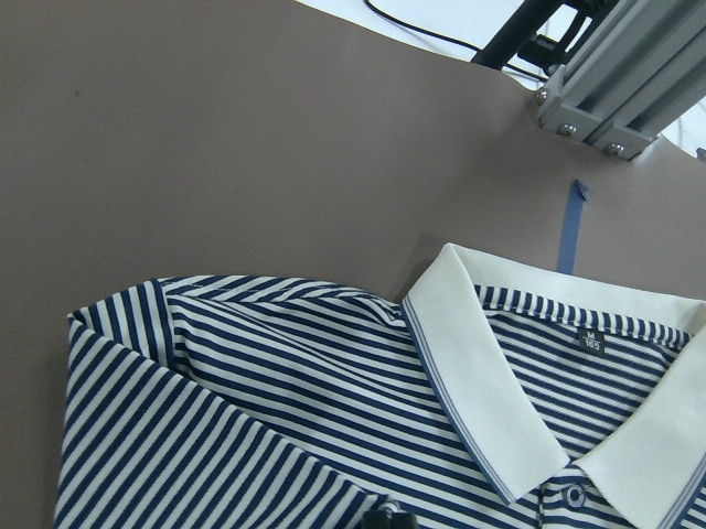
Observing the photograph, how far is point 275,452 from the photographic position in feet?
0.682

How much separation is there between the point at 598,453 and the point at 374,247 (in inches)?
5.74

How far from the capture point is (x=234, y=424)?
20.8cm

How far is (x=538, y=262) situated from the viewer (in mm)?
285

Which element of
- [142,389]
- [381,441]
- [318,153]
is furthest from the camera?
[318,153]

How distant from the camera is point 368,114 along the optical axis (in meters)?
0.298

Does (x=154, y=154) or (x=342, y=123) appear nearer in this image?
(x=154, y=154)

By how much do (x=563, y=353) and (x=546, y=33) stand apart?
287mm

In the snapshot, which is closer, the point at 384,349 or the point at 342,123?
the point at 384,349

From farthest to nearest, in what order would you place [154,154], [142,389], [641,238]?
[641,238] → [154,154] → [142,389]

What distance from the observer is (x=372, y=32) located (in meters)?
0.322

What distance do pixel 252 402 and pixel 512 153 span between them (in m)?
0.208

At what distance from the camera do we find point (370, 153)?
28.8cm

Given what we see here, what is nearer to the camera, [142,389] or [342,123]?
[142,389]

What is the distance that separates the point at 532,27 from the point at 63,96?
1.102 feet

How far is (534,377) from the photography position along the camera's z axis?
0.846ft

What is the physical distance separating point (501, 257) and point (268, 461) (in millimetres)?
161

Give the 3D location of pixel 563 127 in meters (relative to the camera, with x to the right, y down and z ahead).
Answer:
(0.127, -0.085, 0.311)

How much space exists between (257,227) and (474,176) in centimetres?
12.9

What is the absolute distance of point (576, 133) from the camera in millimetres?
315

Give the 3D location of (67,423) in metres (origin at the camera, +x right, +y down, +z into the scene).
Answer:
(-0.109, 0.060, 0.195)

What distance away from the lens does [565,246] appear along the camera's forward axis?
0.960ft

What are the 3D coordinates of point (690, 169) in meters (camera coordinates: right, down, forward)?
(0.221, -0.065, 0.336)
